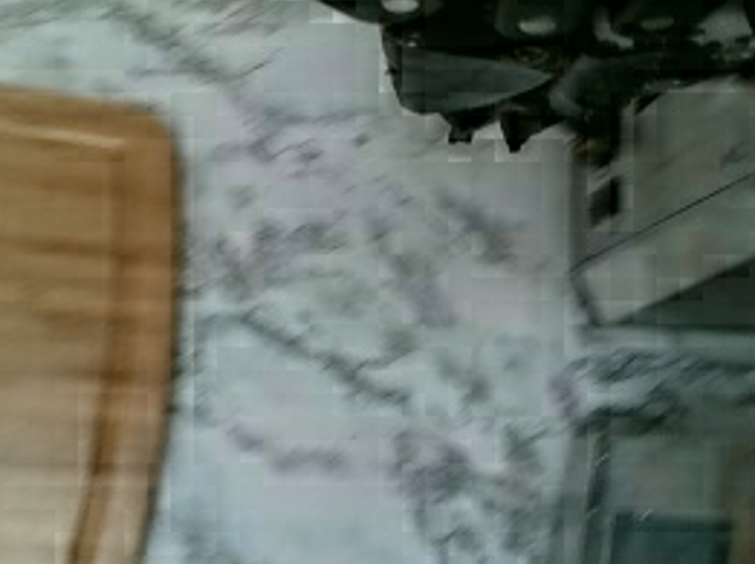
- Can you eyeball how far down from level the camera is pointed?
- ~73 deg
